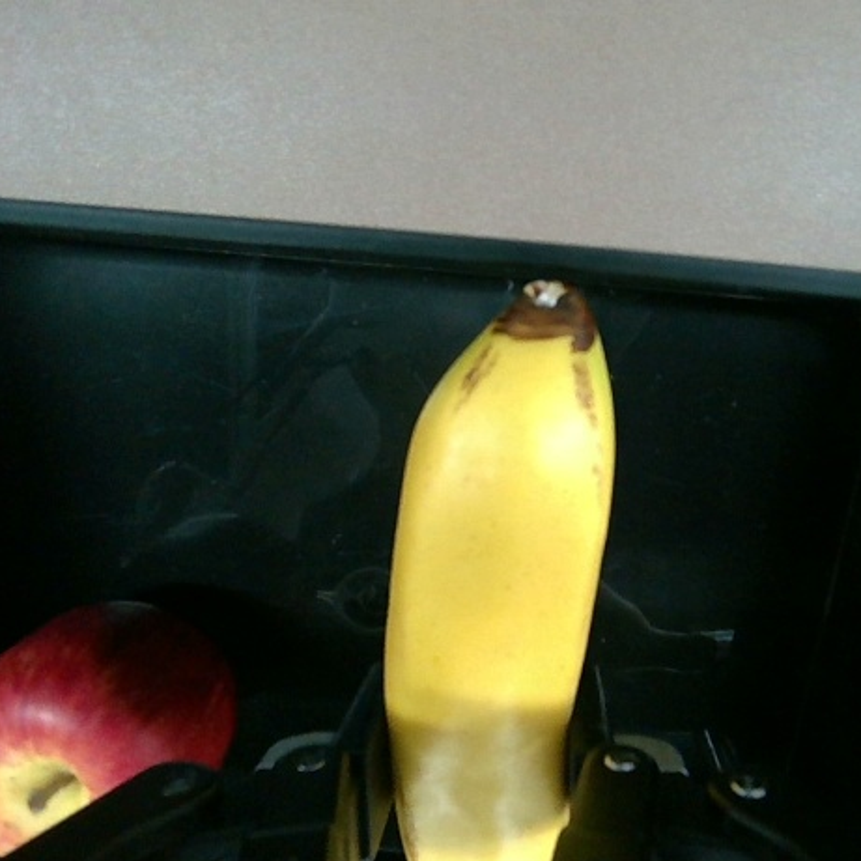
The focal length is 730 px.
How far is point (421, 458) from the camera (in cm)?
12.7
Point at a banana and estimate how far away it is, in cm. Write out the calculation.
Location: (508, 477)
Opposite edges: (391, 575), (593, 603)
Span in pixels = √((593 - 391)² + (603 - 575)²) = 204 px
True span ≈ 3.7 cm
Depth = focal length × true span / span in pixels = 730 × 3.7 / 204 = 13.2 cm
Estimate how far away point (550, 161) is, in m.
0.200
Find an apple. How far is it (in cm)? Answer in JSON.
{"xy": [118, 690], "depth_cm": 19.7}
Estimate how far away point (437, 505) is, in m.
0.124
